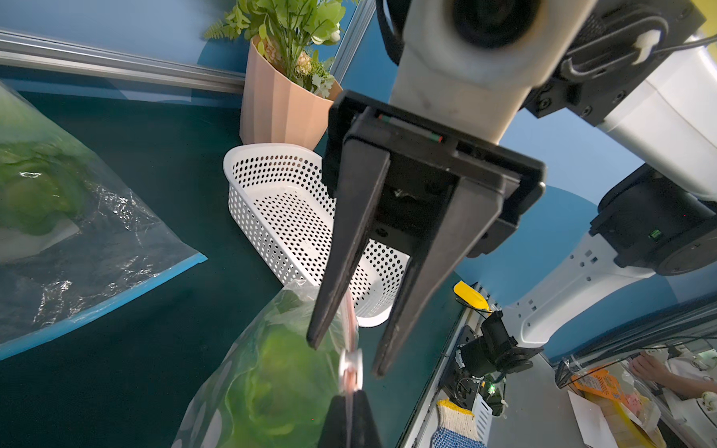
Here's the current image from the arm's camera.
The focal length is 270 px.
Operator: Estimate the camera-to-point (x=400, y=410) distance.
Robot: 15.4 in
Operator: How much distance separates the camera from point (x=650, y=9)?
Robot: 6.0 in
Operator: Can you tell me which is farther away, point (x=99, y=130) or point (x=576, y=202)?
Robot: point (x=576, y=202)
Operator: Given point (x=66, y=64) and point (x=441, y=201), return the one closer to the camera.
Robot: point (x=441, y=201)
